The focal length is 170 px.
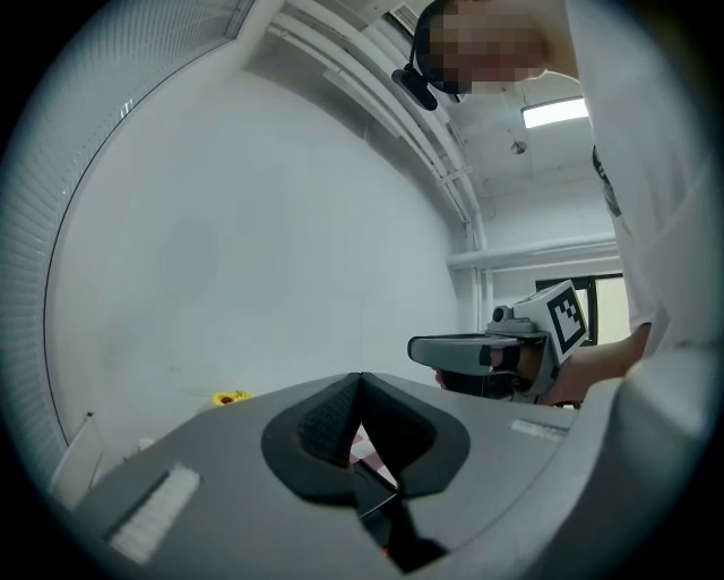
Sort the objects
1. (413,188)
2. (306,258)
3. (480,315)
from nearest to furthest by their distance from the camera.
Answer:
(306,258) < (413,188) < (480,315)

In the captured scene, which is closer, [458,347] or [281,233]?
[458,347]

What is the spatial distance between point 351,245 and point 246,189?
620mm

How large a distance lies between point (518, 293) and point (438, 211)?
4.647ft

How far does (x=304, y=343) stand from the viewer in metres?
0.782

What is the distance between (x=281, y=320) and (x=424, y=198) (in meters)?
1.847

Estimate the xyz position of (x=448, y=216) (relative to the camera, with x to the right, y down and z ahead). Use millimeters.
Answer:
(1186, -1012, 2133)

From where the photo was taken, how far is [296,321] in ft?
2.494

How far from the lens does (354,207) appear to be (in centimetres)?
102.8

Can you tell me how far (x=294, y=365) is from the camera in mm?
738

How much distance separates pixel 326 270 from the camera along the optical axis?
879mm

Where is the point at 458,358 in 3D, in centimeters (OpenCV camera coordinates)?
(8.2, 6.0, 13.0)

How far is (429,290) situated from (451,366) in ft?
5.293

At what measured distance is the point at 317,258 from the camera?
84.5 cm

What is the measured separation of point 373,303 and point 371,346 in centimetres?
28.3

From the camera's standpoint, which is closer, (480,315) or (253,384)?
(253,384)

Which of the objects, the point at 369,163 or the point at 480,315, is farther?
the point at 480,315

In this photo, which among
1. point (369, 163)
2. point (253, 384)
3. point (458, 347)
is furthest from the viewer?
point (369, 163)

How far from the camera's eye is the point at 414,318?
56.48 inches

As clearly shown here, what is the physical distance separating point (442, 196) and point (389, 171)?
46.29 inches

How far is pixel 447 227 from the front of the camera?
207.2 cm

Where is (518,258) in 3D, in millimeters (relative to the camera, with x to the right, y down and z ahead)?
(1764, -347, 1529)

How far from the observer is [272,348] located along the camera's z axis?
2.200 ft
